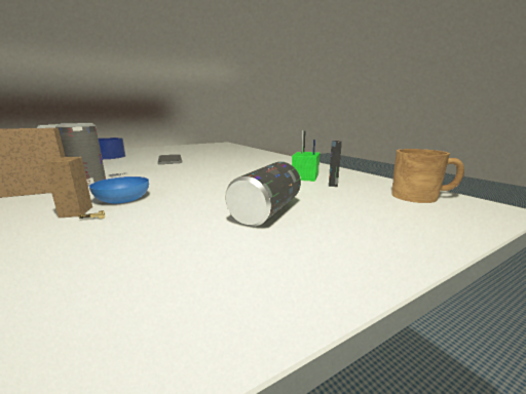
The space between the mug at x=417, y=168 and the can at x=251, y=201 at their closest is 16.8 centimeters.
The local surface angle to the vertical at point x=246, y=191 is 0 deg.
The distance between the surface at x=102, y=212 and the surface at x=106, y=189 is 12.0 centimeters.
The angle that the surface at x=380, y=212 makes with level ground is 0 deg.
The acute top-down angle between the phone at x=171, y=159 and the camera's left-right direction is 71 deg.
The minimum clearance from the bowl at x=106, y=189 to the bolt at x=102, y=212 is 4.1 centimeters.
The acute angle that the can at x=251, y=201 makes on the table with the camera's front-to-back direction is 27 deg.
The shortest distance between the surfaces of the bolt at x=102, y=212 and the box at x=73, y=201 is 1.2 centimeters.
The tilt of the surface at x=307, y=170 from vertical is 0 deg.
